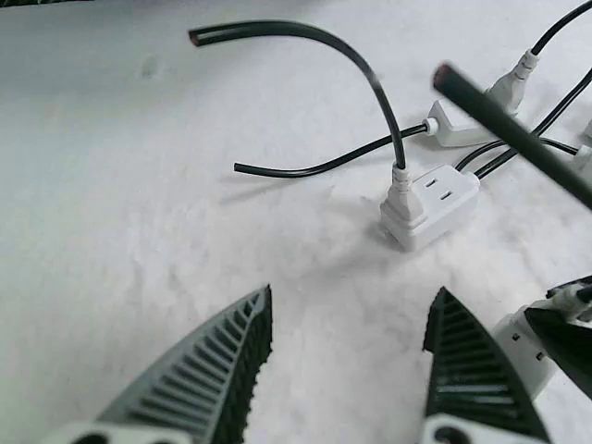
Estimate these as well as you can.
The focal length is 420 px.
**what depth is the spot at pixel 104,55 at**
36.3 cm

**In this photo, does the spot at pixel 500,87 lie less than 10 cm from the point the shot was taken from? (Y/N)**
N

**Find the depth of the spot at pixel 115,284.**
24.0 cm

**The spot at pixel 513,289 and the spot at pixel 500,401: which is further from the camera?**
the spot at pixel 513,289

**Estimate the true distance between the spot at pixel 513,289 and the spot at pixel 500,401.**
15.1 cm

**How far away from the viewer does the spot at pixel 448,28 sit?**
33.9 cm

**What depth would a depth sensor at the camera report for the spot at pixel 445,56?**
32.1 cm

